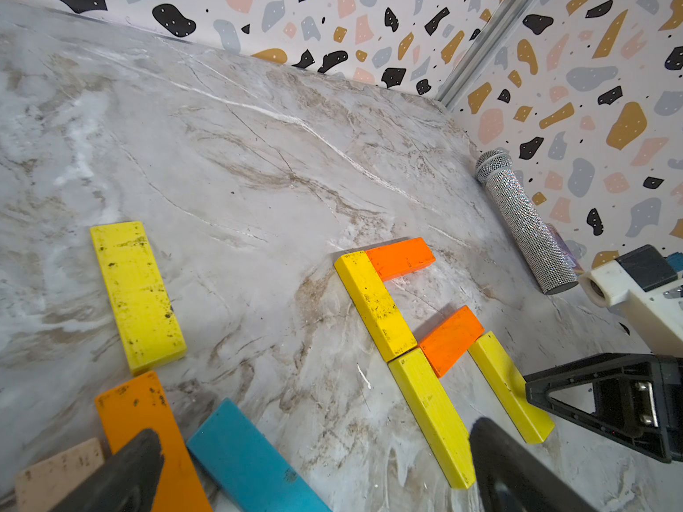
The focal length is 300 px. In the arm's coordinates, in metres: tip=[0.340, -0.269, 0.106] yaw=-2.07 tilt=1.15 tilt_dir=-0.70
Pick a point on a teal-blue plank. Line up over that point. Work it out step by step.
Teal-blue plank: pixel (252, 473)
Spot straight below the gripper: (243, 466)
Error right in the picture ≈ 0.005 m
Error up in the picture ≈ -0.002 m
Picture right, in the arm's axes = (cos(yaw), sin(yaw)) = (cos(-2.07), sin(-2.07)) = (-0.479, -0.878)
Picture up, in the arm's axes = (-sin(yaw), cos(yaw)) = (0.878, -0.479)
Move = error right * picture right + error up * picture up = 0.005 * (-0.479, -0.878) + (-0.002) * (0.878, -0.479) = (-0.004, -0.003) m
New position = tip + move = (0.340, -0.269) + (-0.004, -0.003) = (0.336, -0.272) m
Length of the move = sqrt((-0.004)^2 + (-0.003)^2) = 0.005 m
Already lined up (within 0.02 m)? 0.005 < 0.02, so yes
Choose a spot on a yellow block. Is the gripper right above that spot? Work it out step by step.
Yellow block: pixel (146, 320)
Spot straight below the gripper: (243, 466)
Error right in the picture ≈ -0.064 m
Error up in the picture ≈ 0.064 m
Picture right, in the arm's axes = (cos(yaw), sin(yaw)) = (cos(-2.07), sin(-2.07)) = (-0.479, -0.878)
Picture up, in the arm's axes = (-sin(yaw), cos(yaw)) = (0.878, -0.479)
Move = error right * picture right + error up * picture up = -0.064 * (-0.479, -0.878) + 0.064 * (0.878, -0.479) = (0.087, 0.026) m
New position = tip + move = (0.340, -0.269) + (0.087, 0.026) = (0.427, -0.243) m
Length of the move = sqrt(0.087^2 + 0.026^2) = 0.091 m
Lined up (within 0.02 m)? 0.091 >= 0.02, so no
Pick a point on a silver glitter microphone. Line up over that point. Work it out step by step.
Silver glitter microphone: pixel (555, 276)
Spot straight below the gripper: (243, 466)
Error right in the picture ≈ 0.374 m
Error up in the picture ≈ 0.205 m
Picture right, in the arm's axes = (cos(yaw), sin(yaw)) = (cos(-2.07), sin(-2.07)) = (-0.479, -0.878)
Picture up, in the arm's axes = (-sin(yaw), cos(yaw)) = (0.878, -0.479)
Move = error right * picture right + error up * picture up = 0.374 * (-0.479, -0.878) + 0.205 * (0.878, -0.479) = (0.001, -0.427) m
New position = tip + move = (0.340, -0.269) + (0.001, -0.427) = (0.341, -0.696) m
Length of the move = sqrt(0.001^2 + (-0.427)^2) = 0.427 m
Already lined up (within 0.02 m)? 0.427 >= 0.02, so no
